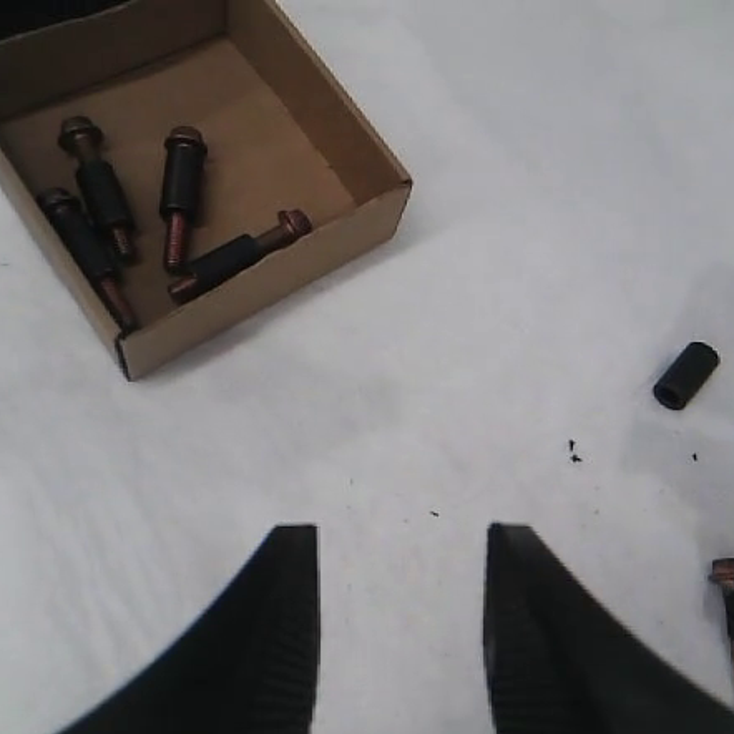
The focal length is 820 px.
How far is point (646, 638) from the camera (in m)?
0.364
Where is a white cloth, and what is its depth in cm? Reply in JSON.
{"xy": [650, 175], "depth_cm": 45.7}
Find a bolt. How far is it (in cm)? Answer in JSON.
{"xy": [185, 145], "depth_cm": 38.8}
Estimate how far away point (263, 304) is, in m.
0.375
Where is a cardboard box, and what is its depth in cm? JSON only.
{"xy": [225, 67], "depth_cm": 42.3}
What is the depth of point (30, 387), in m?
0.350
